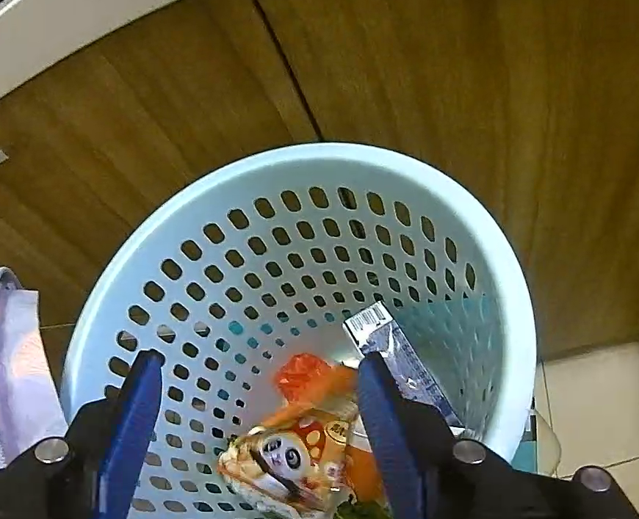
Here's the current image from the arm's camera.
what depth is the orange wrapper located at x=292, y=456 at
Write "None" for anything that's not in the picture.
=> 31.7 centimeters
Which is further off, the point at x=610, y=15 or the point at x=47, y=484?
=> The point at x=610, y=15
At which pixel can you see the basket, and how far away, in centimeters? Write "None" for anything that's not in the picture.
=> x=491, y=249, 20.5 centimeters
